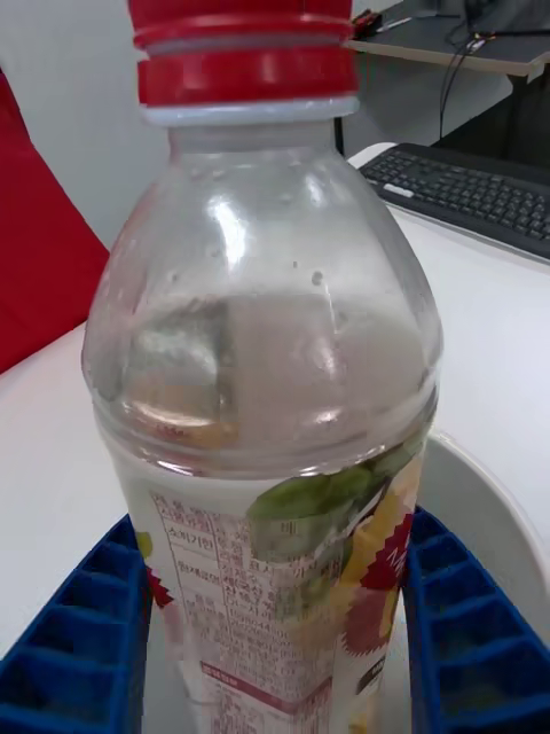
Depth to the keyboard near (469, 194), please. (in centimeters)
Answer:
Around 70.0 cm
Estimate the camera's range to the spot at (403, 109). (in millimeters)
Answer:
Around 1882 mm
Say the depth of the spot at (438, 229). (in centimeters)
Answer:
Around 69.1 cm
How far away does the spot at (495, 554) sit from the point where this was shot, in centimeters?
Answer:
Around 22.5 cm
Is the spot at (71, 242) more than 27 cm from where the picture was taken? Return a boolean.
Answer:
True
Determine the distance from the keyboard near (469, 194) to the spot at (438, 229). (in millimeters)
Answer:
Around 80 mm
